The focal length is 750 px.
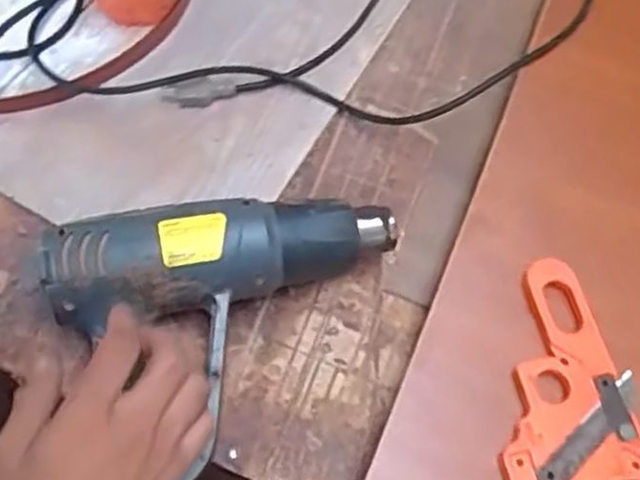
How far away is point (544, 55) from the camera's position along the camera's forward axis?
652 mm

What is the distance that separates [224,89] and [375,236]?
0.648 ft

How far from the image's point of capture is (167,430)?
0.415 m

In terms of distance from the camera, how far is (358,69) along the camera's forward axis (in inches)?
26.77

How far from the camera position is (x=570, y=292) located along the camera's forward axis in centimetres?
53.7

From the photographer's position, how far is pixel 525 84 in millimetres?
643

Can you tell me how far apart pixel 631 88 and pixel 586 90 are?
0.038m

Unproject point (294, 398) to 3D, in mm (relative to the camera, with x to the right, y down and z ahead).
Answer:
(-19, 115, 550)

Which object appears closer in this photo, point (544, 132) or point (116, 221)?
point (116, 221)

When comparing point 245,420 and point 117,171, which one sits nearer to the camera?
point 245,420

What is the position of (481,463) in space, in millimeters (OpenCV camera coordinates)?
(101, 141, 488)

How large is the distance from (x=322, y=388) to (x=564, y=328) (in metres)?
0.175

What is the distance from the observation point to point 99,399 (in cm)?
39.2

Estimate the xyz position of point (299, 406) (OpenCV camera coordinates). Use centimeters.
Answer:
(-1.5, 12.0, 54.6)

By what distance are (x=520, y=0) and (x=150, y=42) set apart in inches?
13.44

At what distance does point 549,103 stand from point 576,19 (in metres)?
0.087

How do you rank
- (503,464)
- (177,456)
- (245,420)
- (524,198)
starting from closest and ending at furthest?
(177,456) → (503,464) → (245,420) → (524,198)

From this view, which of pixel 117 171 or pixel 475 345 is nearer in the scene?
pixel 475 345

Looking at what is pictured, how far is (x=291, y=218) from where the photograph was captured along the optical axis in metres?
0.541

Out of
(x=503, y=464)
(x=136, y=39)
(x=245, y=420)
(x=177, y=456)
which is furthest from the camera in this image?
(x=136, y=39)

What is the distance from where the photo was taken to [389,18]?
0.709 meters

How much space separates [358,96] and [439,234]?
155 mm

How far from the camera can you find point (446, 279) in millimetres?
562
